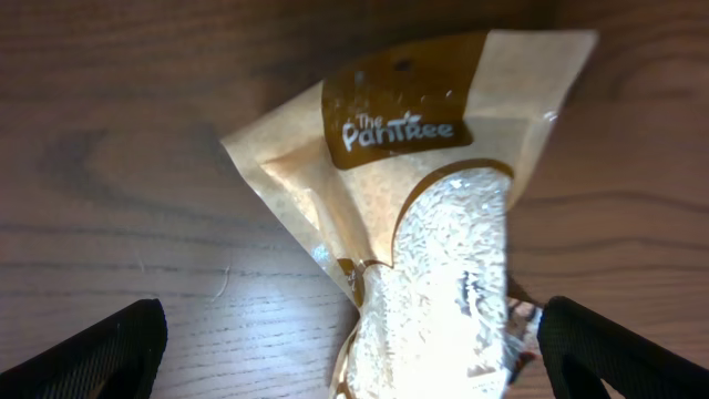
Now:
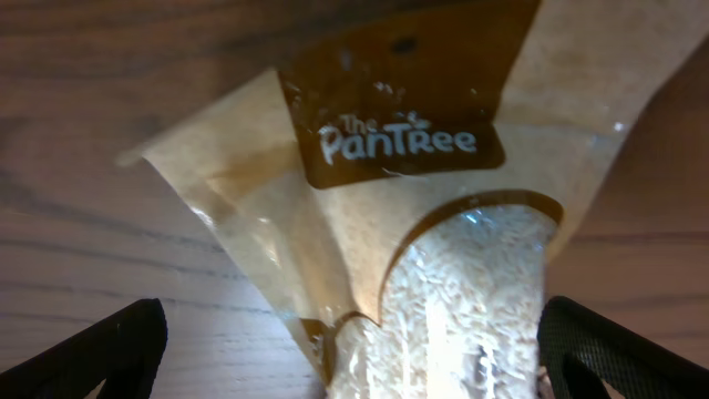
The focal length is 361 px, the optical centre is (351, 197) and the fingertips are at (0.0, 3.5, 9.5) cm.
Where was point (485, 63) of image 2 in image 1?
[455, 76]
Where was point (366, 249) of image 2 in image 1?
[380, 210]
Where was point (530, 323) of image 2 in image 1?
[497, 250]
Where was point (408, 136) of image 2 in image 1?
[405, 128]
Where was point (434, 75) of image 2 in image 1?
[422, 85]
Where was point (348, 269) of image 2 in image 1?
[366, 228]
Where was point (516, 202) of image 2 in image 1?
[482, 166]
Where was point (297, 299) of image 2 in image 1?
[334, 245]
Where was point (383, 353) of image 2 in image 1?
[396, 287]
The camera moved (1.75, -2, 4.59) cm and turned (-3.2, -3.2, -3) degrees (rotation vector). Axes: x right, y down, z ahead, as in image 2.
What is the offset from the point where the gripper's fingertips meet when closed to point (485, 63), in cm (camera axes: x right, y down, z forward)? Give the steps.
Same point in image 1: (455, 76)
Lens distortion: small
Corrected for the turn = (455, 76) rotated by (3.2, 3.2, 3) degrees = (487, 57)
Parallax in y = 57 - 63 = -6 px, too small to triangulate
Depth ≈ 10.5 cm
Right of the camera = (x - centre x) * depth / focal length = (485 - 351) * 10.5 / 361 = 3.9 cm
Down from the camera = (y - centre y) * depth / focal length = (63 - 197) * 10.5 / 361 = -3.9 cm
Offset = (right, down, depth) - fingertips = (3.9, -3.9, 10.5) - (0.0, 3.5, 9.5) = (3.9, -7.4, 1.0) cm
Is that point where the fingertips would close? no
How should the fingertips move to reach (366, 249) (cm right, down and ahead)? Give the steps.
Same point in image 1: (380, 210)
Lens distortion: small
Corrected for the turn = (380, 210) rotated by (3.2, 3.2, 3) degrees = (400, 192)
Parallax in y = 192 - 249 = -57 px
Pixels from centre = 192 - 197 = -5 px
Depth = (focal length * move down - pixels from centre * move ahead) / parallax = (361 * (-2) - (-5) * 4.59) / (-57) = (-722 - (-22.95)) / (-57) = -699.05 / (-57) = 12.3 cm
Right of the camera = (x - centre x) * depth / focal length = (366 - 351) * 12.3 / 361 = 0.5 cm
Down from the camera = (y - centre y) * depth / focal length = (249 - 197) * 12.3 / 361 = 1.8 cm
Offset = (right, down, depth) - fingertips = (0.5, 1.8, 12.3) - (0.0, 3.5, 9.5) = (0.5, -1.7, 2.8) cm
Is that point where the fingertips would close? no
